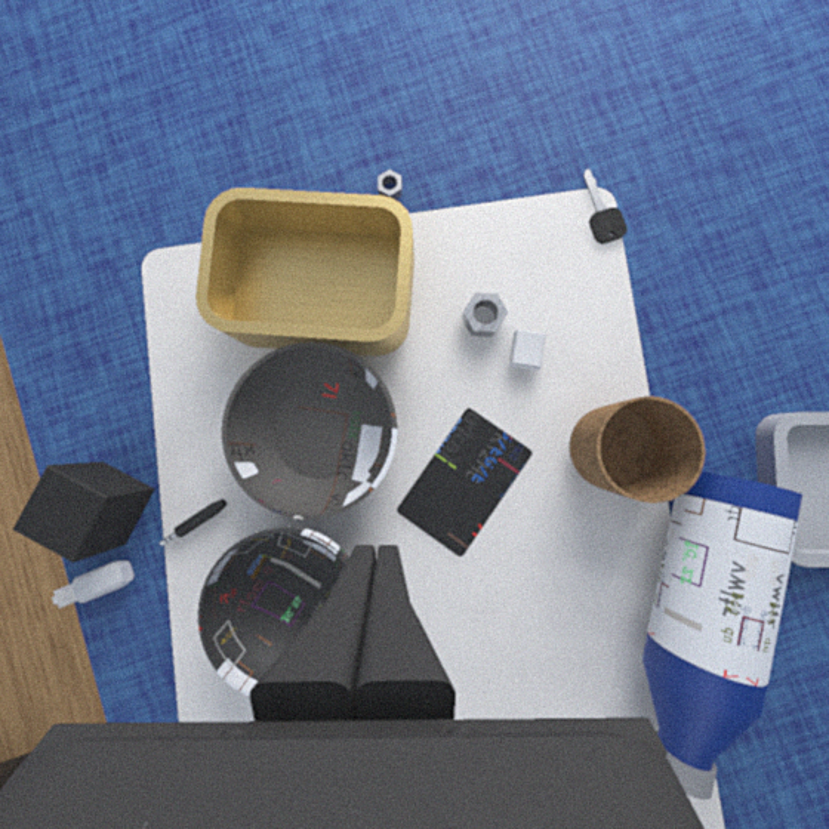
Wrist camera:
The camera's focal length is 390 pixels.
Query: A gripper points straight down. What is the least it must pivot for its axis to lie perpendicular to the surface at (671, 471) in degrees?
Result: ~88 deg
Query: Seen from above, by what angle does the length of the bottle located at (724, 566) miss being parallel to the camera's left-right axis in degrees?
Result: ~76 deg
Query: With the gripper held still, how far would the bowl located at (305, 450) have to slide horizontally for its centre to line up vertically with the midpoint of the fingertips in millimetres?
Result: ~71mm
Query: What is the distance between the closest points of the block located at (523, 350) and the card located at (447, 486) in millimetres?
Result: ~38mm
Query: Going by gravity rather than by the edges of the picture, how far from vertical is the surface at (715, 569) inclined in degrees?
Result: ~49 deg
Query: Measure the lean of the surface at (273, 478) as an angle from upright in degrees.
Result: ~42 deg
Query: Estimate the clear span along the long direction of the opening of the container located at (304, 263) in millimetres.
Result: ~114mm
